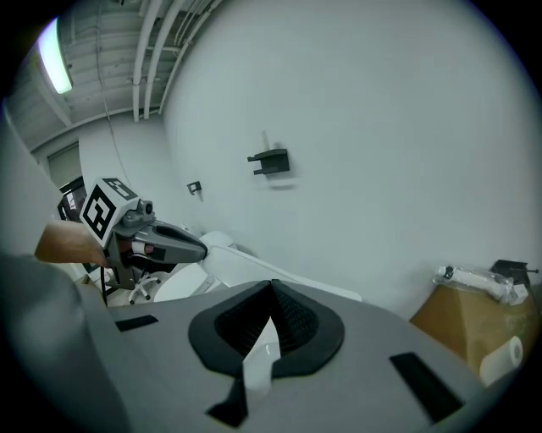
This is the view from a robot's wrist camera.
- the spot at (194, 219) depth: 1896 millimetres
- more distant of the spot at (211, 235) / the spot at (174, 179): the spot at (174, 179)
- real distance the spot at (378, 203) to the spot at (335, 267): 385 millimetres
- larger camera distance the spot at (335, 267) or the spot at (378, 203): the spot at (335, 267)
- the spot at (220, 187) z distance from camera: 1000 millimetres
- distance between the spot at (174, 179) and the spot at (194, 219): 811 millimetres
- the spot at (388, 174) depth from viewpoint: 326 millimetres
